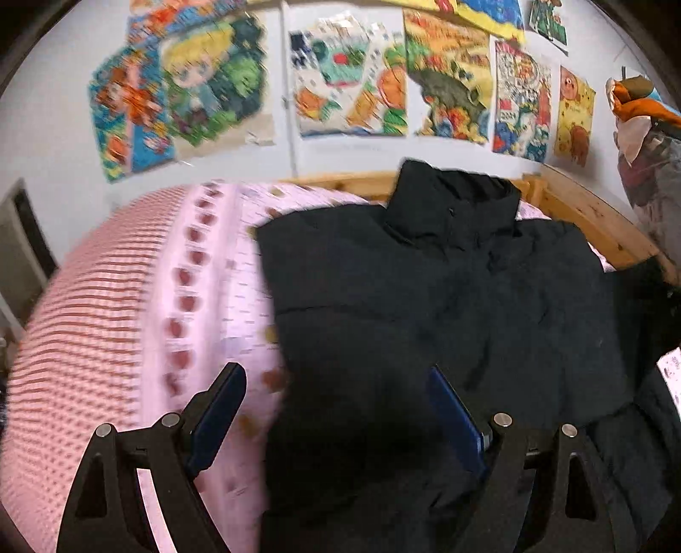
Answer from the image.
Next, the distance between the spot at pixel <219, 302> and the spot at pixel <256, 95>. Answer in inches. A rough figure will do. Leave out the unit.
19
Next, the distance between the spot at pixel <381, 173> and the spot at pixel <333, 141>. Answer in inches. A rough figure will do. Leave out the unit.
6
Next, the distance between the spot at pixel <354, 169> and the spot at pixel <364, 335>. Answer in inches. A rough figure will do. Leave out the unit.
20
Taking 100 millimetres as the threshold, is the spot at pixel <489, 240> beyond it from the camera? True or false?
true
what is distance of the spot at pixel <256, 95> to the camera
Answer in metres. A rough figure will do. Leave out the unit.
0.44
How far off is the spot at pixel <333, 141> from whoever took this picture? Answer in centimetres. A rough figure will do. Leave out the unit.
54
